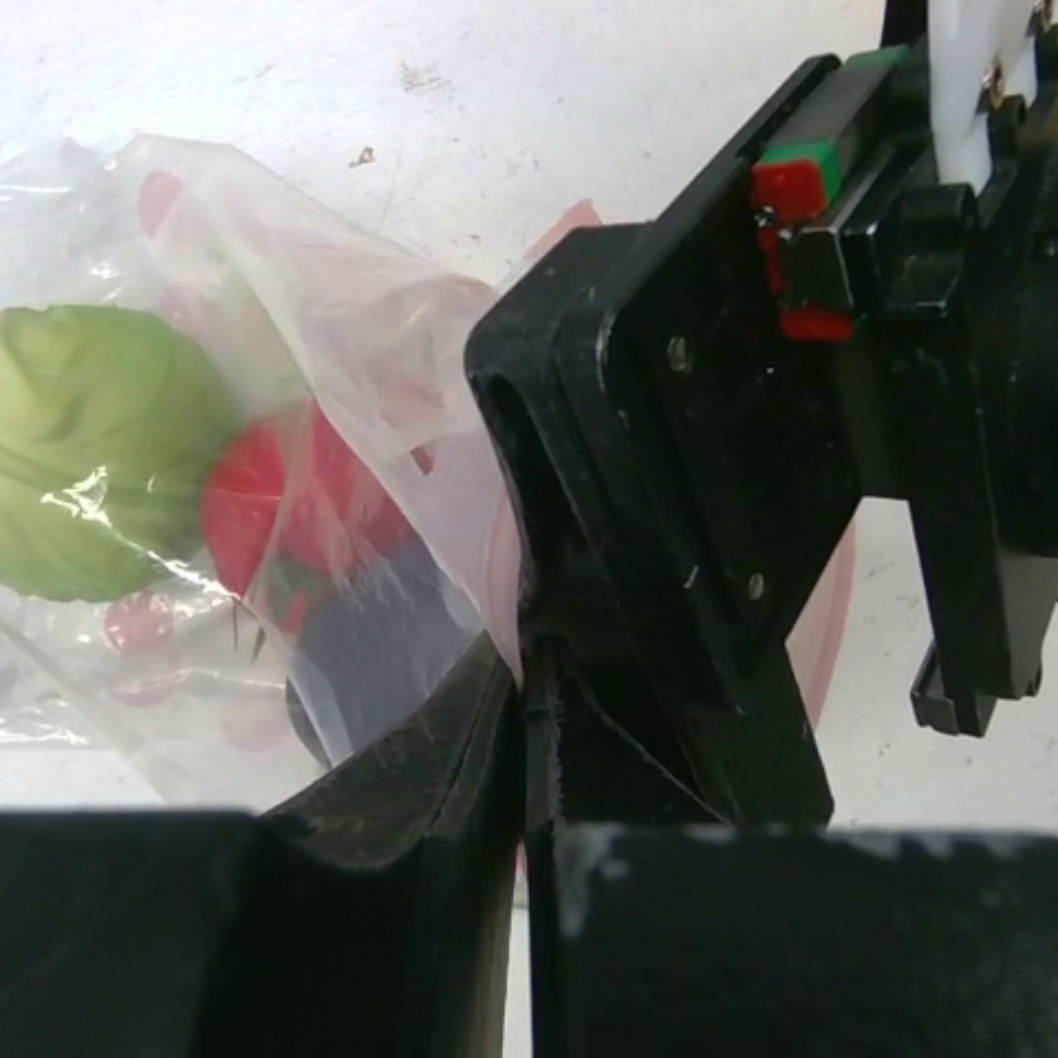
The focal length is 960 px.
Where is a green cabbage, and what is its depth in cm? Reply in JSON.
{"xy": [76, 419], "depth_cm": 28.5}
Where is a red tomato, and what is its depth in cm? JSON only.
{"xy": [289, 472], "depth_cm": 29.9}
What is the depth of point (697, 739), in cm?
11.7
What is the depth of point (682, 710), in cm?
11.5
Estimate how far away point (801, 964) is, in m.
0.03
